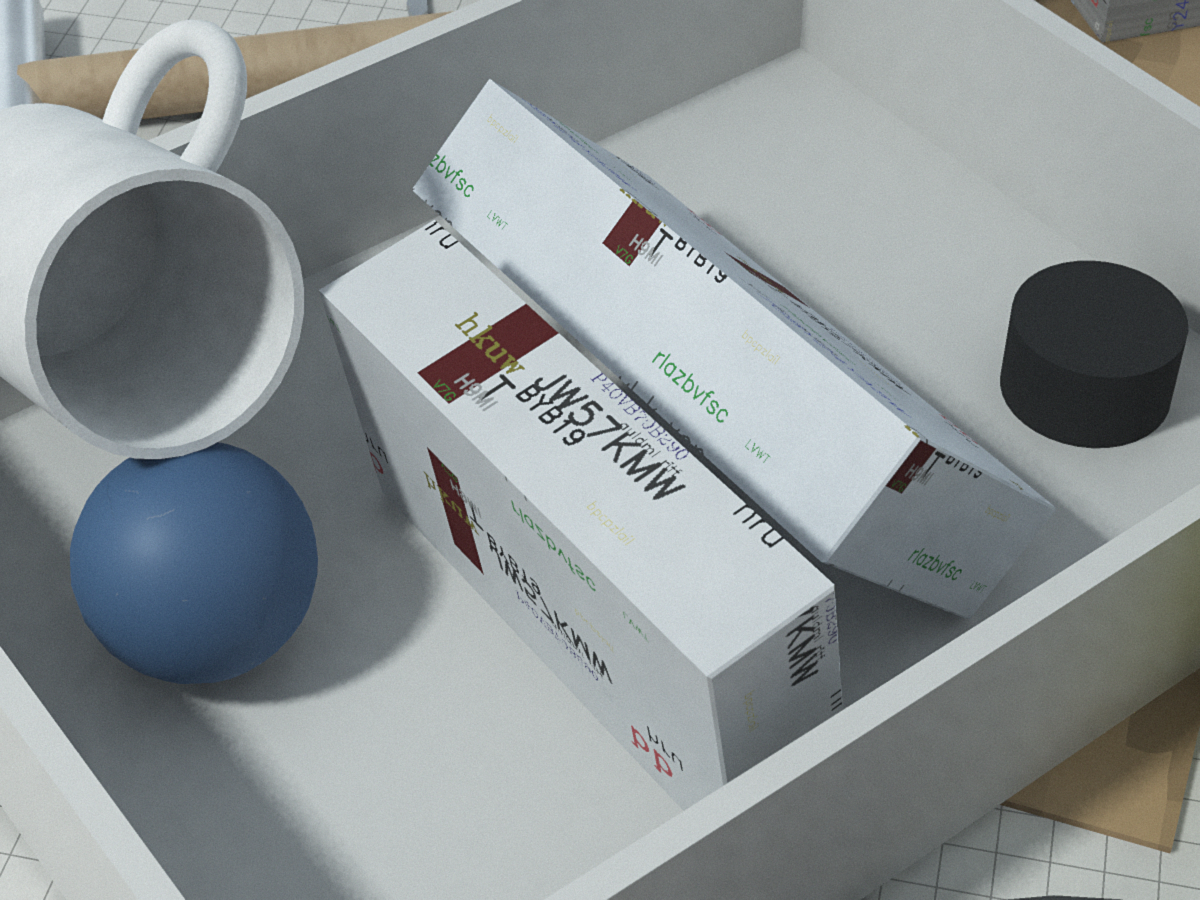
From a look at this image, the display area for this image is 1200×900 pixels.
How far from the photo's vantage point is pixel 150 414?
62.1 centimetres

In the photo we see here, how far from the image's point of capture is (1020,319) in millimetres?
689

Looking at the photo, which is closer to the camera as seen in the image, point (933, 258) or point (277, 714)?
point (277, 714)

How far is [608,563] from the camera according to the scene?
542mm

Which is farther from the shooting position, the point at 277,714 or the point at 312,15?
the point at 312,15

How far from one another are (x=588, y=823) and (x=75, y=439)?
0.214m

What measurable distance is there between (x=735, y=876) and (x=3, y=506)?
0.271 m

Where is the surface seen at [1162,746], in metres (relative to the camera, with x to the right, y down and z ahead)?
(0.154, 0.081, 0.616)

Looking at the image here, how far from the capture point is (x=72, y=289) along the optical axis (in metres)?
0.668

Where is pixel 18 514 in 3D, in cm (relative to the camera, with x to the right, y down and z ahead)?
(-17.4, 1.9, 67.5)

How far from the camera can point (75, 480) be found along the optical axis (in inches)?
26.97

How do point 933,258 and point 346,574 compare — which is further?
point 933,258

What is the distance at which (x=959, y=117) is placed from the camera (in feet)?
2.561

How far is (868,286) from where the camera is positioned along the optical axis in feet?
2.446

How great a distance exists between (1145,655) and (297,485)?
10.00 inches

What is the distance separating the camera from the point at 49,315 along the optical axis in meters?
0.666

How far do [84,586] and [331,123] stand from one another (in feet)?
0.627
